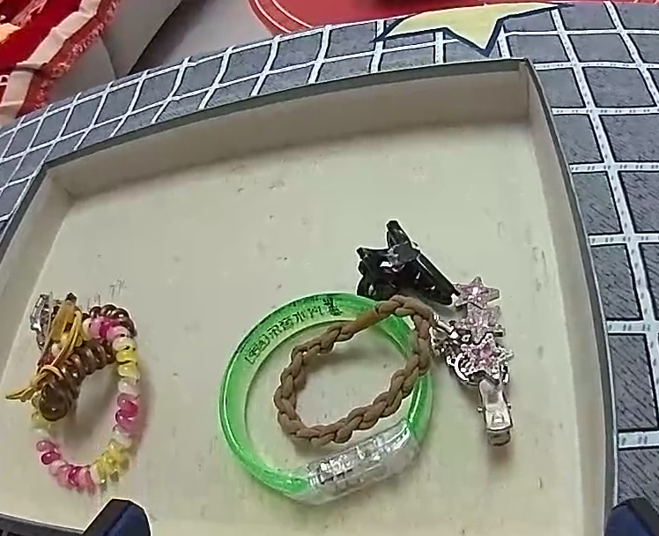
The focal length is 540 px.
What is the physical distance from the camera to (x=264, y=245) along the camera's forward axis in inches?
9.66

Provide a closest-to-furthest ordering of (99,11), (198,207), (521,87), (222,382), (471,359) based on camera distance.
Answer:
(471,359), (222,382), (521,87), (198,207), (99,11)

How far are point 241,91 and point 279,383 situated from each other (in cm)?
22.4

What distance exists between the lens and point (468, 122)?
0.832 feet

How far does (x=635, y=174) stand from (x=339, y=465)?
179 millimetres

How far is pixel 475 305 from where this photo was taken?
18.2 cm

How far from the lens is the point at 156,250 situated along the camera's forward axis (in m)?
0.267

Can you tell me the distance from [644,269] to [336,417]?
0.131m

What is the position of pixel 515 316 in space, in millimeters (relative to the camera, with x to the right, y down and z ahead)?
(68, 17, 189)

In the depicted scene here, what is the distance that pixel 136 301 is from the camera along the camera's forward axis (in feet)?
0.821

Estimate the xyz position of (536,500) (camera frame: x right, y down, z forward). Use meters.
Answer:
(0.064, 0.071, 0.147)

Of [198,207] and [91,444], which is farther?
[198,207]

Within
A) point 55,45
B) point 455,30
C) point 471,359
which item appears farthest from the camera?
point 55,45

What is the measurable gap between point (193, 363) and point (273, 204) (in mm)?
86

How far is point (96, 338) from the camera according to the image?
21.7cm

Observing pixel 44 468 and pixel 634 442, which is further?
pixel 44 468

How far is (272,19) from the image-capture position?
68.9 centimetres

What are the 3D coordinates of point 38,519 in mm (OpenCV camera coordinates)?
(-132, 104, 196)

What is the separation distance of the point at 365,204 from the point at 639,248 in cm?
11.9

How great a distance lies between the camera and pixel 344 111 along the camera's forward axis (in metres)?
0.263

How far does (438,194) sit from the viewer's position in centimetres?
23.5

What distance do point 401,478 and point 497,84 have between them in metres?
0.181

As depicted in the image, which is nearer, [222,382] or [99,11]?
[222,382]
